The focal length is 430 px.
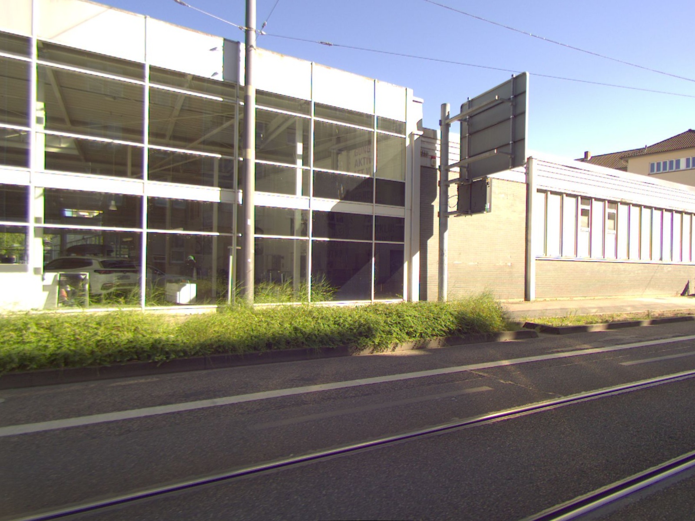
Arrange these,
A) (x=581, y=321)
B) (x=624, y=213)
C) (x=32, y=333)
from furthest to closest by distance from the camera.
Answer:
(x=624, y=213)
(x=581, y=321)
(x=32, y=333)

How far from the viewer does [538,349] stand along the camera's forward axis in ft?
24.7

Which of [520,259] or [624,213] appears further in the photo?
[624,213]

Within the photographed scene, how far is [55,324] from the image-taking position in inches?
238

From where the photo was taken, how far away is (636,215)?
21.0 metres

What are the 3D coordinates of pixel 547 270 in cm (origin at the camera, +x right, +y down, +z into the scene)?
(858, 39, 1781)

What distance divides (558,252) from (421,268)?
24.4 feet

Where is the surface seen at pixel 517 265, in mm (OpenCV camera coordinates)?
(6878, 195, 16906)

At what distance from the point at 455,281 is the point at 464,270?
1.79ft

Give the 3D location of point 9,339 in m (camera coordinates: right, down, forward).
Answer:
(-4.30, 0.97, 5.71)

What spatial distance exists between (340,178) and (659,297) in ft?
50.0

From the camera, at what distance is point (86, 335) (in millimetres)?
6061

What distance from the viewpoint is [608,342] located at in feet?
27.0

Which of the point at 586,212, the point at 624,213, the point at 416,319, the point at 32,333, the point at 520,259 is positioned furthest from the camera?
the point at 624,213

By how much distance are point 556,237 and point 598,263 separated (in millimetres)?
3119

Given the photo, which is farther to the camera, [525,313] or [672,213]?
[672,213]

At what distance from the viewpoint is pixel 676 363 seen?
6312 mm

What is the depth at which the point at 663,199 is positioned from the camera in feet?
72.2

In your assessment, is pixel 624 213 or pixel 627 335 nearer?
pixel 627 335

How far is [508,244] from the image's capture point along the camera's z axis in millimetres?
16646

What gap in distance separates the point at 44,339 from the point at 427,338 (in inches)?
239

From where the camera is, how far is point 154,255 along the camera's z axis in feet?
117

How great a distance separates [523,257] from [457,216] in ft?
12.7
